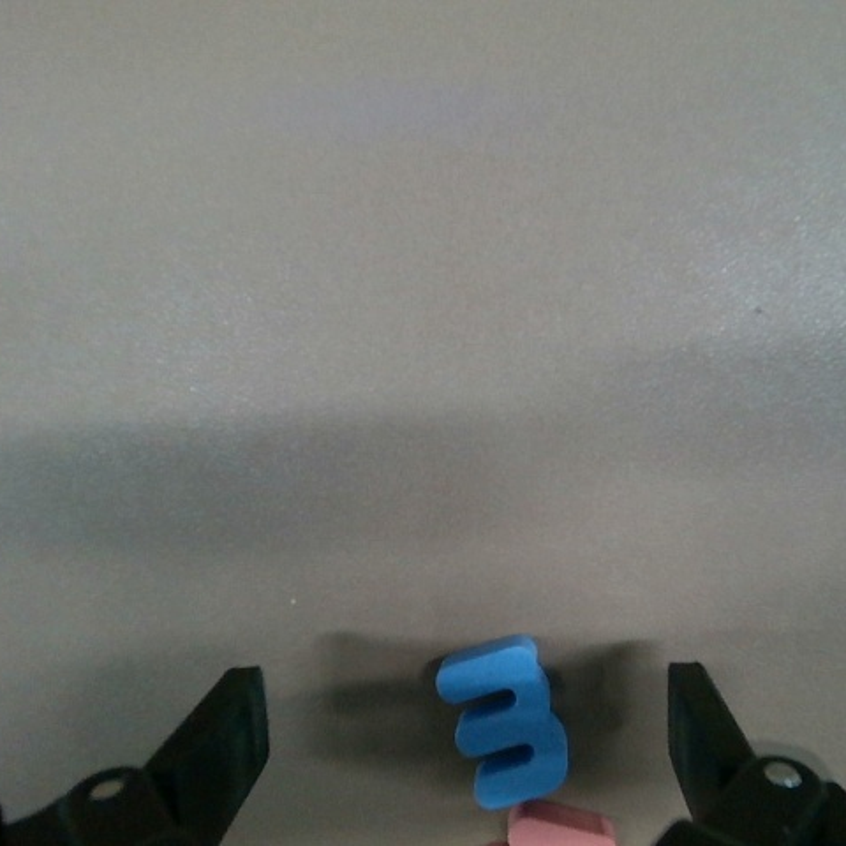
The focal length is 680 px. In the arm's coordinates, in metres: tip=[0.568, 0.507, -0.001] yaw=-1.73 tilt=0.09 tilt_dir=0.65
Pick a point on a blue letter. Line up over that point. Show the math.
Blue letter: pixel (504, 723)
Going straight down, the gripper lands at: (468, 674)
Gap right in the picture ≈ 0.009 m
Gap up in the picture ≈ -0.010 m
Picture right, in the arm's axes = (cos(yaw), sin(yaw)) = (cos(-1.73), sin(-1.73)) = (-0.159, -0.987)
Picture up, in the arm's axes = (-sin(yaw), cos(yaw)) = (0.987, -0.159)
Move = gap right * picture right + gap up * picture up = 0.009 * (-0.159, -0.987) + (-0.010) * (0.987, -0.159) = (-0.011, -0.007) m
Goal = tip + move = (0.568, 0.507) + (-0.011, -0.007) = (0.557, 0.500) m
Length of the move = sqrt((-0.011)^2 + (-0.007)^2) = 0.013 m
Already lined up (within 0.02 m)? 0.013 < 0.02, so yes
